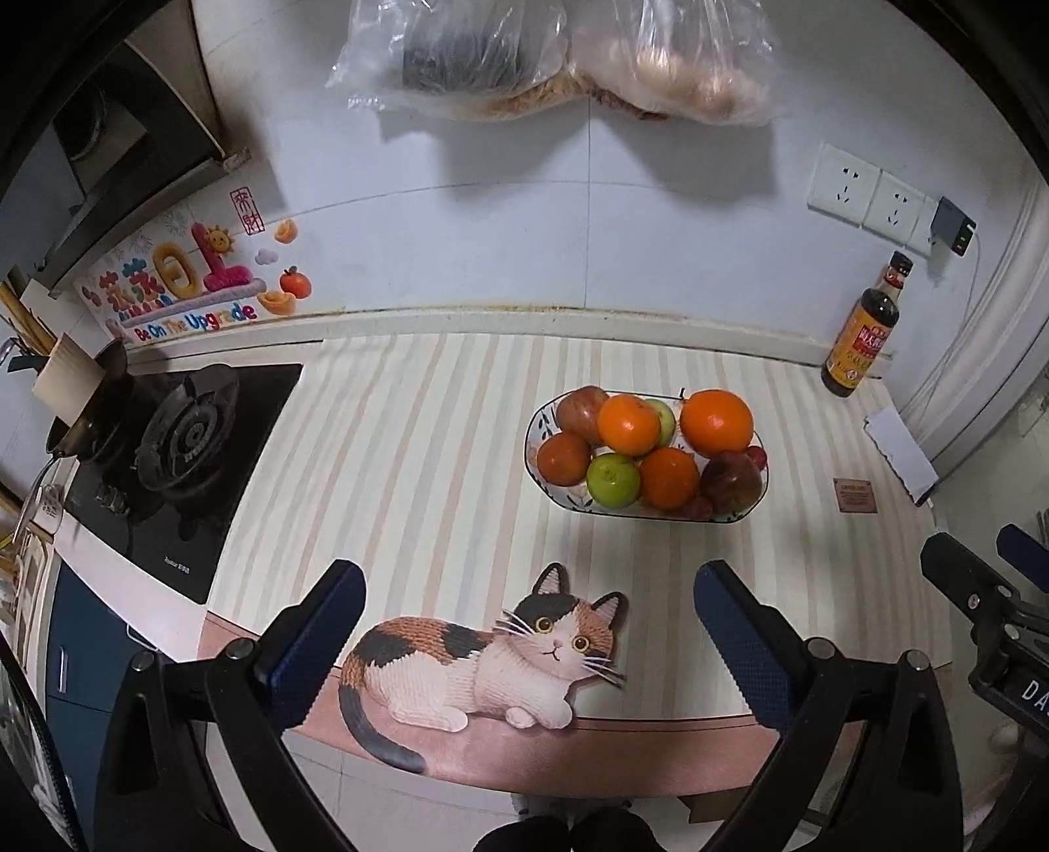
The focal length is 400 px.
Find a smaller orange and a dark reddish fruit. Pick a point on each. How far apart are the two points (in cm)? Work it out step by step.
Smaller orange: pixel (668, 471), depth ≈ 37.2 cm
Dark reddish fruit: pixel (562, 459), depth ≈ 38.3 cm
Difference in the image plane ≈ 10.3 cm
Depth difference = 38.3 − 37.2 = 1.1 cm
Distance = √(difference in the image plane² + depth difference²) = √(10.3² + 1.1²) = 10.4 cm
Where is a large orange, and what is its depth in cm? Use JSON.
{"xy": [715, 418], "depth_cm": 38.2}
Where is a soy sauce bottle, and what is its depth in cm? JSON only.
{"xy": [850, 350], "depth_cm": 41.7}
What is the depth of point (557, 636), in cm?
34.6
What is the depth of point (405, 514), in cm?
42.4
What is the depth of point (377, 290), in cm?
53.3
